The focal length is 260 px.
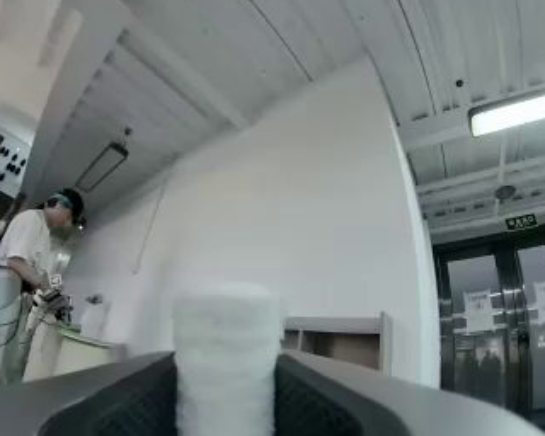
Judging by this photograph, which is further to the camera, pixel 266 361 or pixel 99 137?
pixel 99 137

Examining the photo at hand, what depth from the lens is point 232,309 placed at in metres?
0.092

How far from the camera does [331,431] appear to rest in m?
0.065

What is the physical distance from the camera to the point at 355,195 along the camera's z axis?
3.532 ft

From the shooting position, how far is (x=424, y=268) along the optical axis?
3.231 feet

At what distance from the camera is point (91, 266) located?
2.639 m

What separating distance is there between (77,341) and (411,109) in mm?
2670

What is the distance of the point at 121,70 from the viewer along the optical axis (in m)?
1.639

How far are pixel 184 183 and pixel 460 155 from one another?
95.63 inches

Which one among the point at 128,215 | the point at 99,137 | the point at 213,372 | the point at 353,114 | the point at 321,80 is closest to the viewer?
the point at 213,372

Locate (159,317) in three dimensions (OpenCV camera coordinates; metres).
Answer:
(-0.690, 0.624, 1.422)

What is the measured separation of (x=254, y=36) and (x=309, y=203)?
3.781ft

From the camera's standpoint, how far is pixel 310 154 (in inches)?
53.06

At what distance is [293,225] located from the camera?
46.82 inches

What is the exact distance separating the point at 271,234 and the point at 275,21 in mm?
1287

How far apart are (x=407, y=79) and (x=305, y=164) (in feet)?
3.472

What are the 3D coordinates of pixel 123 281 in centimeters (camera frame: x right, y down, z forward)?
(-126.1, 55.1, 191.8)

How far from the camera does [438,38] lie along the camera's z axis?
1.311 meters

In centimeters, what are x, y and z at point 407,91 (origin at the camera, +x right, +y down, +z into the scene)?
(98.4, -89.5, 167.5)

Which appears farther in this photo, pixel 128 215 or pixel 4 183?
pixel 4 183

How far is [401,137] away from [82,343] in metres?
2.540

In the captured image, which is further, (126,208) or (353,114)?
(126,208)

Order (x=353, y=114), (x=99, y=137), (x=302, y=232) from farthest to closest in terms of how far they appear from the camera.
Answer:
(x=99, y=137)
(x=353, y=114)
(x=302, y=232)
